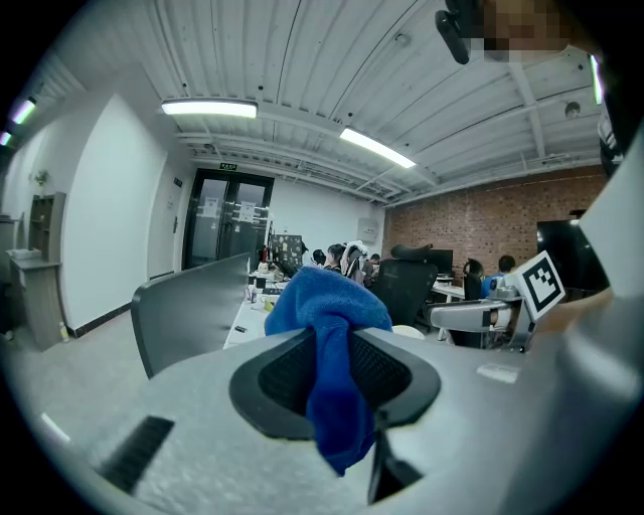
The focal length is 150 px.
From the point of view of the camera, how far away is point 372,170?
114.83 inches

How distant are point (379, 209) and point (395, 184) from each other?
125.1 centimetres

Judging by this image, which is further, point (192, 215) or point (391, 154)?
point (192, 215)

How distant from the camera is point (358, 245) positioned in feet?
5.687

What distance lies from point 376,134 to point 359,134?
0.648 m

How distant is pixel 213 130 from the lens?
71.30 inches

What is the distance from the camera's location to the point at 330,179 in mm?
3433

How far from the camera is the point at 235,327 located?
1.456ft

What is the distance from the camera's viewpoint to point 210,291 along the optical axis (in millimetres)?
240

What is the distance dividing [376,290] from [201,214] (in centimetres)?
386.3

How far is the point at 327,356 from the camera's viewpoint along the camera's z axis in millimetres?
87

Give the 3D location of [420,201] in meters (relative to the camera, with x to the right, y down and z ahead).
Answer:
(2.229, -1.245, 3.163)

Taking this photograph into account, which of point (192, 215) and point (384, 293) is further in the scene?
point (192, 215)

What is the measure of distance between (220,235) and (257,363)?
3.841m

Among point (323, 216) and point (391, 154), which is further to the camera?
point (323, 216)

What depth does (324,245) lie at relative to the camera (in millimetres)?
3794

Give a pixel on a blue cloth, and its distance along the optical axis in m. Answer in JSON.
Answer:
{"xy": [332, 343], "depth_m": 0.088}

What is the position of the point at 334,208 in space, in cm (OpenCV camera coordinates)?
(22.4, -119.1, 387.3)
